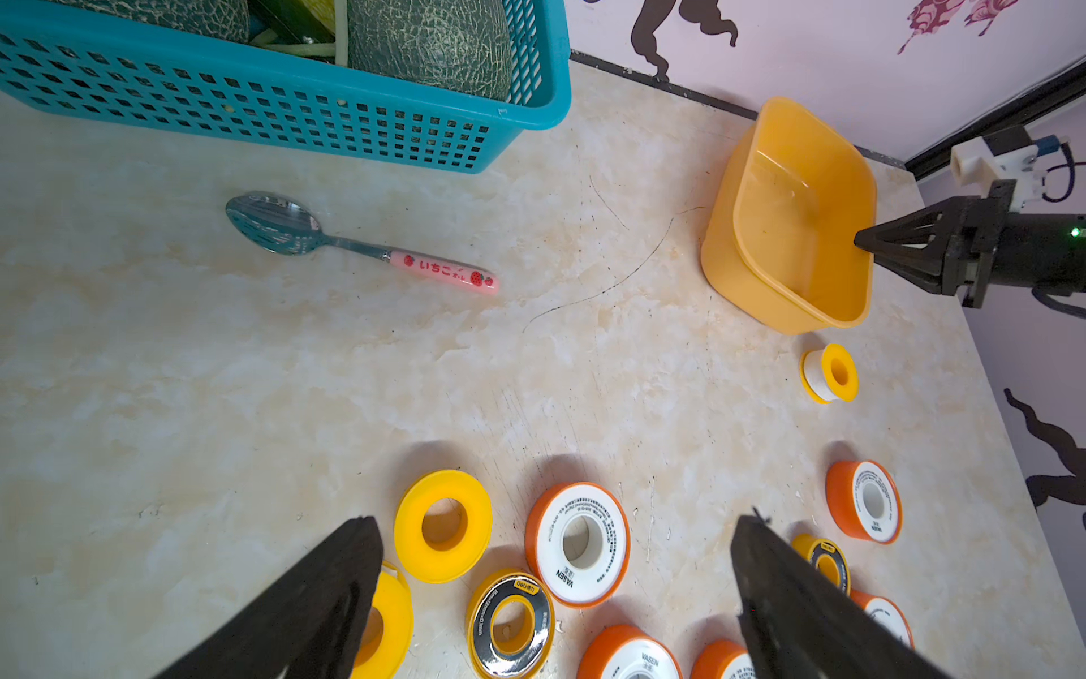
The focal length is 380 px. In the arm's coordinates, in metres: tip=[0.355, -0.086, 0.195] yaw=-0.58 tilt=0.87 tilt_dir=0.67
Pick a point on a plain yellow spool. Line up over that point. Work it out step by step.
Plain yellow spool: at (439, 562)
Where the gripper would land: (456, 502)
Error right in the image ≈ -0.007 m
Error up in the image ≈ -0.029 m
Image right, in the arm's axes = (cos(yaw), sin(yaw)) = (cos(-0.58), sin(-0.58)) = (0.836, -0.548)
Image up, in the arm's axes = (-sin(yaw), cos(yaw)) = (0.548, 0.836)
Move = error right · image right + error up · image up = -0.007 · (0.836, -0.548) + (-0.029) · (0.548, 0.836) = (-0.022, -0.020) m
Target = tip + move = (0.355, -0.086) + (-0.022, -0.020) = (0.333, -0.106) m
Length of the move = √((-0.022)² + (-0.020)²) = 0.030 m
Lined up already (within 0.02 m)? 0.030 ≥ 0.02, so no
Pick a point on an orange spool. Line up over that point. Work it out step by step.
Orange spool: at (861, 489)
Where the gripper would land: (456, 502)
Error right in the image ≈ 0.378 m
Error up in the image ≈ 0.003 m
Image right, in the arm's axes = (cos(yaw), sin(yaw)) = (cos(-0.58), sin(-0.58)) = (0.836, -0.548)
Image up, in the arm's axes = (-sin(yaw), cos(yaw)) = (0.548, 0.836)
Move = error right · image right + error up · image up = 0.378 · (0.836, -0.548) + 0.003 · (0.548, 0.836) = (0.318, -0.205) m
Target = tip + move = (0.355, -0.086) + (0.318, -0.205) = (0.673, -0.291) m
Length of the move = √(0.318² + (-0.205)²) = 0.378 m
Lined up already (within 0.02 m)? 0.378 ≥ 0.02, so no
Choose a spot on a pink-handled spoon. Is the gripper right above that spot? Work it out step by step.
Pink-handled spoon: at (269, 218)
Where the gripper would land: (456, 502)
Error right in the image ≈ -0.129 m
Error up in the image ≈ 0.157 m
Image right, in the arm's axes = (cos(yaw), sin(yaw)) = (cos(-0.58), sin(-0.58)) = (0.836, -0.548)
Image up, in the arm's axes = (-sin(yaw), cos(yaw)) = (0.548, 0.836)
Move = error right · image right + error up · image up = -0.129 · (0.836, -0.548) + 0.157 · (0.548, 0.836) = (-0.022, 0.202) m
Target = tip + move = (0.355, -0.086) + (-0.022, 0.202) = (0.333, 0.116) m
Length of the move = √((-0.022)² + 0.202²) = 0.203 m
Lined up (within 0.02 m)? 0.203 ≥ 0.02, so no
